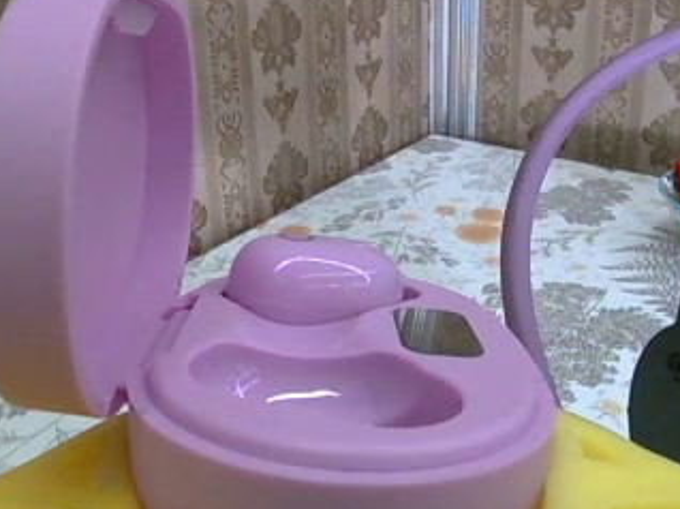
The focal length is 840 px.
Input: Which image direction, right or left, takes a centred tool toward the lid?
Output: left
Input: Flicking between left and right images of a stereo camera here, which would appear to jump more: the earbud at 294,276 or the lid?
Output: the lid
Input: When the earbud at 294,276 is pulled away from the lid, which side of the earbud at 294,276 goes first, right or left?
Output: right
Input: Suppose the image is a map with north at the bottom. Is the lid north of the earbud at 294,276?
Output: no
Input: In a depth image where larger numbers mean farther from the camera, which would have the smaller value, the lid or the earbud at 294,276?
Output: the lid
